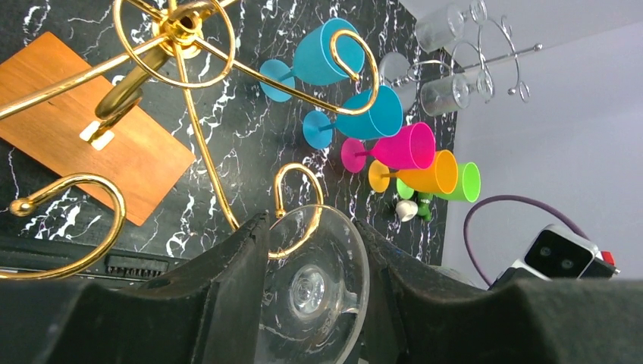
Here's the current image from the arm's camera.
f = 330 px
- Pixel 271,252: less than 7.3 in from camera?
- Yes.
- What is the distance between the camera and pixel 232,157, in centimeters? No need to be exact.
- Approximately 52 cm.
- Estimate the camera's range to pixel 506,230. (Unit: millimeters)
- It's about 840 mm away.
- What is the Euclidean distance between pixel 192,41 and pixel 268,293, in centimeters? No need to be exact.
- Around 13 cm, point to point.
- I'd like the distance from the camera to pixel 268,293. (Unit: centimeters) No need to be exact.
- It's roughly 14 cm from the lens.
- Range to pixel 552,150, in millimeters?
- Close to 814 mm.
